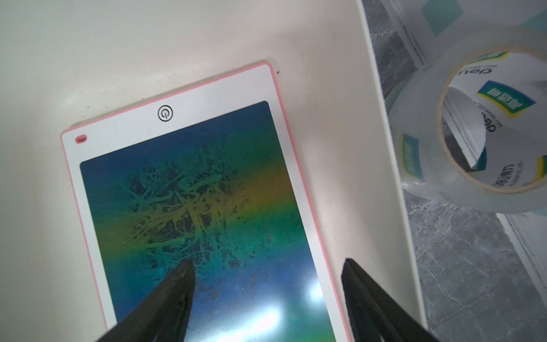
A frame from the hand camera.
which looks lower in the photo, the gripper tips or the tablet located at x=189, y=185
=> The gripper tips.
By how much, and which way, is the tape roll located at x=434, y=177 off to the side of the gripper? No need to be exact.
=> Right 11 cm.
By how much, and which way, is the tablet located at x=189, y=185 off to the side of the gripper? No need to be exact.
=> Left 7 cm.
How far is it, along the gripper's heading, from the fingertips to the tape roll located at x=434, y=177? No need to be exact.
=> ~5 cm.
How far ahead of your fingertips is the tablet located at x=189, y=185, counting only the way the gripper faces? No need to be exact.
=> ~7 cm.
